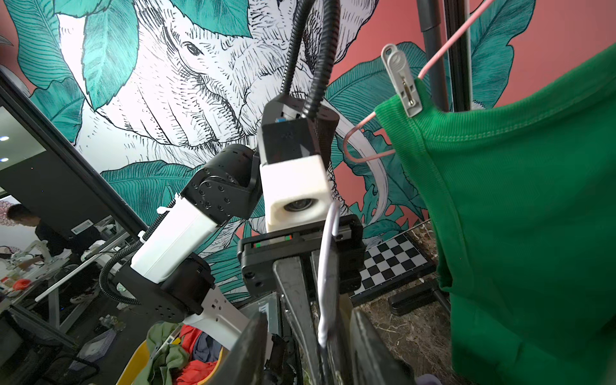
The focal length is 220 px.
> Is the surface at <84, 166> nearer the camera than the surface at <457, 210>, or is it the reverse?
(A) the surface at <457, 210>
(B) the surface at <84, 166>
A
> What's the camera depth reading for the surface at <57, 111>?
(A) 50.0 centimetres
(B) 26.6 centimetres
(C) 94.0 centimetres
(D) 14.1 centimetres
A
> depth of the surface at <440, 179>
(A) 21.0 centimetres
(B) 40.3 centimetres
A
> Estimate the camera's range to the surface at <469, 296>.
(A) 51.5 centimetres
(B) 24.2 centimetres
(C) 75.1 centimetres
(D) 35.3 centimetres
B
